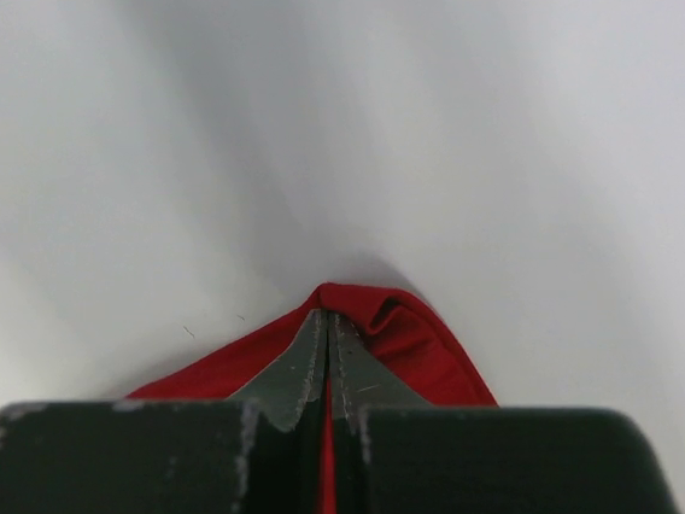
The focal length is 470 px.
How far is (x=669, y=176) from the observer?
14.1 cm

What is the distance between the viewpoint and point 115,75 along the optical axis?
0.149 meters

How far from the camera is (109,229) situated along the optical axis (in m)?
0.162

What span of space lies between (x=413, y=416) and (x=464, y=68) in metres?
0.127

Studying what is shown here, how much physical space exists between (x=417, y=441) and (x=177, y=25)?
0.491 ft

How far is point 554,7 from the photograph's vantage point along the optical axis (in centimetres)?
13.2

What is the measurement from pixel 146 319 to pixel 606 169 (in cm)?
16.0

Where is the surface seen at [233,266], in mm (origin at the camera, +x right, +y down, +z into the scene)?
(-38, 3, 161)

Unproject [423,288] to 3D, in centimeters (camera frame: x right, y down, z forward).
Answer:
(2.6, 1.0, 15.6)

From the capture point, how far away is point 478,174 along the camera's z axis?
5.72 inches

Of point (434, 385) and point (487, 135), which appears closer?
point (487, 135)

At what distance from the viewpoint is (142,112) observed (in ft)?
0.495

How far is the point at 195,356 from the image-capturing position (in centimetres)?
17.1

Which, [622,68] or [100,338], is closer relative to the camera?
[622,68]

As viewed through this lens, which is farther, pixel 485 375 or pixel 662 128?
pixel 485 375

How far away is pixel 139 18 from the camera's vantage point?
14.4cm

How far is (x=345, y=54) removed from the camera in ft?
0.461

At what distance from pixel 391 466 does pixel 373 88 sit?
0.419ft

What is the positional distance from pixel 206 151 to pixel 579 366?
0.466 ft

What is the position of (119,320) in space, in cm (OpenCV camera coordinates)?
(-8.2, 2.3, 17.1)

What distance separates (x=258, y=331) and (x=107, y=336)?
0.194 ft
